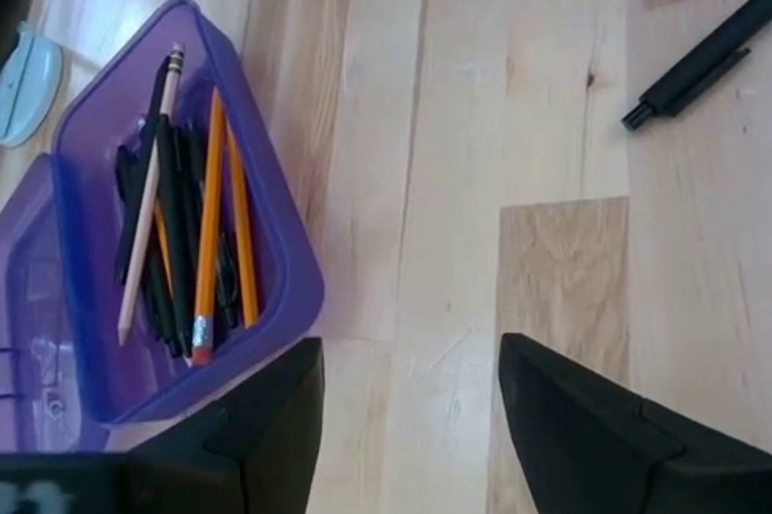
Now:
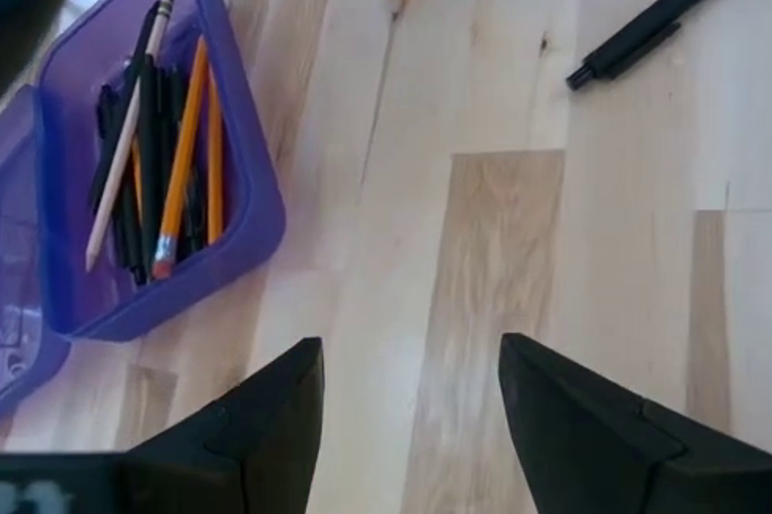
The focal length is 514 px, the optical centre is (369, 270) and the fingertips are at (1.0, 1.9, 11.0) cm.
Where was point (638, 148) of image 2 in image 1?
[714, 192]
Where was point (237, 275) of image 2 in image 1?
[277, 348]
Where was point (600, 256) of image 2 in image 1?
[682, 317]
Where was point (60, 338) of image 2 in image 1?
[100, 426]
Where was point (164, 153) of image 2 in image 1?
[189, 215]
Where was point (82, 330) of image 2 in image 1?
[122, 418]
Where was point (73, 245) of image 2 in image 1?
[104, 319]
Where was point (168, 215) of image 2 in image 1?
[201, 294]
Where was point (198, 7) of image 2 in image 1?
[208, 58]
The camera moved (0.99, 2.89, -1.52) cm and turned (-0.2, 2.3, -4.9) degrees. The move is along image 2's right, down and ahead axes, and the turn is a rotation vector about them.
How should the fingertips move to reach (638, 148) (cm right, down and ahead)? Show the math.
In image 1: (714, 192)
Lens distortion: small
Without the rotation = (714, 192) rotated by (0.2, -2.3, 4.9) degrees = (690, 220)
Parallax in y = 220 - 148 = 72 px
Pixels from centre = 220 - 270 = -50 px
Depth = (focal length × move down - pixels from centre × move ahead) / parallax = (514 × 2.89 - (-50) × (-1.52)) / 72 = (1485.46 - 76) / 72 = 1409.46 / 72 = 19.6 cm
Right of the camera ≈ 10.4 cm
Down from the camera ≈ -4.7 cm
From the fingertips = (right, down, depth) - fingertips = (10.4, -4.7, 19.6) - (1.0, 1.9, 11.0) = (9.4, -6.6, 8.6) cm
Between the fingers? no
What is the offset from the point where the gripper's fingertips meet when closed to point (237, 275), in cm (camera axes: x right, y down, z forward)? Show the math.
In image 1: (277, 348)
Lens distortion: small
Without the rotation = (277, 348) rotated by (0.2, -2.3, 4.9) degrees = (249, 338)
Parallax in y = 338 - 275 = 63 px
Pixels from centre = 338 - 270 = 68 px
Depth = (focal length × move down - pixels from centre × move ahead) / parallax = (514 × 2.89 - 68 × (-1.52)) / 63 = (1485.46 - (-103.36)) / 63 = 1588.82 / 63 = 25.2 cm
Right of the camera = (x - centre x) × depth / focal length = (237 - 369) × 25.2 / 514 = -6.5 cm
Down from the camera = (y - centre y) × depth / focal length = (275 - 270) × 25.2 / 514 = 0.2 cm
From the fingertips = (right, down, depth) - fingertips = (-6.5, 0.2, 25.2) - (1.0, 1.9, 11.0) = (-7.5, -1.7, 14.2) cm
Between the fingers? no
